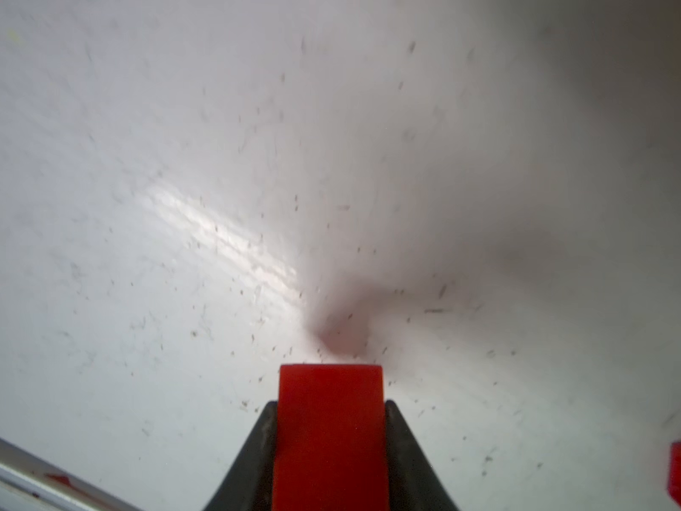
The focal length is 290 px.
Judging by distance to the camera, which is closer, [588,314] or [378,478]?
[378,478]

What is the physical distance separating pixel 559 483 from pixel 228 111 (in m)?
0.227

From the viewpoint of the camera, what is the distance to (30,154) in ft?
0.347

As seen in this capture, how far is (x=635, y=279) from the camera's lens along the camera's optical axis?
0.116 metres

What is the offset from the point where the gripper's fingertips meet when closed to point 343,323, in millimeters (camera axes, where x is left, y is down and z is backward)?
(-4, -22, -31)

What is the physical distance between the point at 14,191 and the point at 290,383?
13.3 cm

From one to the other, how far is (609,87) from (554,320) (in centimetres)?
8.1

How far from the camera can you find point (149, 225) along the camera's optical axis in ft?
0.373

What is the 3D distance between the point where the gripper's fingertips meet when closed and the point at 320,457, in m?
0.016

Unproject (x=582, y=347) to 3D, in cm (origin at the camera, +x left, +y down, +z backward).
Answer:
(-10.4, 3.7, -12.7)

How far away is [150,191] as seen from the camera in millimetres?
109

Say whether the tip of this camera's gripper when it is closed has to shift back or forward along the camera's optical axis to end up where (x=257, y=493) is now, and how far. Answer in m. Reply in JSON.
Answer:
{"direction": "back", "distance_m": 0.031}

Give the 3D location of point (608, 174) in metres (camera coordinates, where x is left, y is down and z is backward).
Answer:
(-0.094, -0.026, -0.104)

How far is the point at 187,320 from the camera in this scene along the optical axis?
0.128m

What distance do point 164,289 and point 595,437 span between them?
0.212m

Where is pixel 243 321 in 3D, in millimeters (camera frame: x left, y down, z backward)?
(44, 28, -128)

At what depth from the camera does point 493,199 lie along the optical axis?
0.108m

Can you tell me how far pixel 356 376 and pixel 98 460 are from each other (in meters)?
0.178

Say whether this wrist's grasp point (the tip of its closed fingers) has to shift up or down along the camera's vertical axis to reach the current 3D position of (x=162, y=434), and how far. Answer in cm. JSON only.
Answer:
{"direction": "down", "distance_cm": 4.1}

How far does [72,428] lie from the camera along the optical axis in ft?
0.503

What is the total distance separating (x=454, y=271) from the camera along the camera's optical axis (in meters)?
0.118

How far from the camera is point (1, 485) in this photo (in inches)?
6.80

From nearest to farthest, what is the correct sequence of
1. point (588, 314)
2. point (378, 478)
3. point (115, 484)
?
point (378, 478) → point (588, 314) → point (115, 484)

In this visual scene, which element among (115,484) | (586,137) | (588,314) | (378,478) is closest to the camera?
(378,478)

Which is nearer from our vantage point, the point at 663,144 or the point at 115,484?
the point at 663,144

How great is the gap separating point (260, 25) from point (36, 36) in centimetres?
7.8

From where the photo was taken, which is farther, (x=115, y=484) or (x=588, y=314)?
(x=115, y=484)
